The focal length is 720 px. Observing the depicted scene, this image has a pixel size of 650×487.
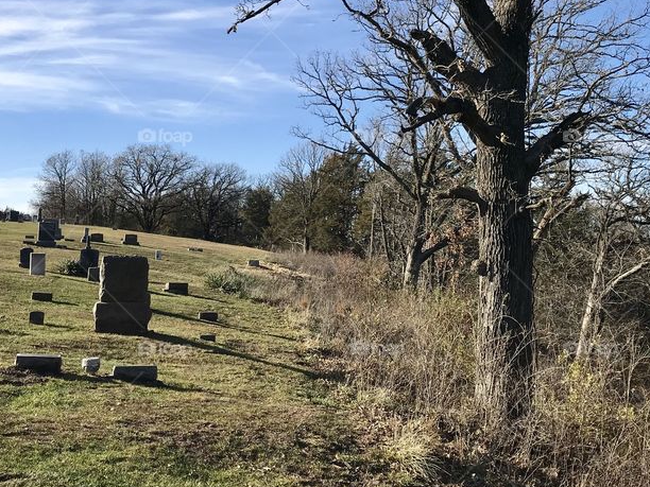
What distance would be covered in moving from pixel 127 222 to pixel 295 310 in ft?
194

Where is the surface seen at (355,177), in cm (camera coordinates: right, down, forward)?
(241, -522, 5655)

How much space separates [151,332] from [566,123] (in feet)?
29.1

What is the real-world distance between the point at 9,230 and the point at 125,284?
2674 centimetres

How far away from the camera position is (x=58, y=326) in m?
13.7

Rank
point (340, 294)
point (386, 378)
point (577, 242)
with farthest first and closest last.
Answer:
point (577, 242), point (340, 294), point (386, 378)

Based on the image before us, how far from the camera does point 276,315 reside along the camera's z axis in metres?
19.7

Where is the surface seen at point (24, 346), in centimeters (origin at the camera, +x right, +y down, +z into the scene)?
(-466, 159, 1154)

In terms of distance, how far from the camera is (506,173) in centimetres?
871

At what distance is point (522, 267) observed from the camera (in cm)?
881

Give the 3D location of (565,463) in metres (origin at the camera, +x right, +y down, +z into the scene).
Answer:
(2.66, 2.42, 7.99)

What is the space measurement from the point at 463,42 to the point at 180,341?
1051 cm

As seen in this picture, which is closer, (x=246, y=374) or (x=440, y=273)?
(x=246, y=374)

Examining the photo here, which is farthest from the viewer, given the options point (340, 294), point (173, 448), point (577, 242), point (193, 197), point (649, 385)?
point (193, 197)

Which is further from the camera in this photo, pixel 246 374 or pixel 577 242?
pixel 577 242

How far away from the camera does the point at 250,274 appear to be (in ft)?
97.8

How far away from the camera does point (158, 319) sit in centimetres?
1612

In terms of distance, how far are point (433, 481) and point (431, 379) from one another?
2.63 meters

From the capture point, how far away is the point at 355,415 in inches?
359

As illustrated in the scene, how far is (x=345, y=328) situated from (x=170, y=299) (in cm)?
644

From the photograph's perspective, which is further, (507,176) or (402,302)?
(402,302)

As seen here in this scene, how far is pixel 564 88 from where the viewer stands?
18757 mm

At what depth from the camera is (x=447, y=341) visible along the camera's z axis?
1154cm
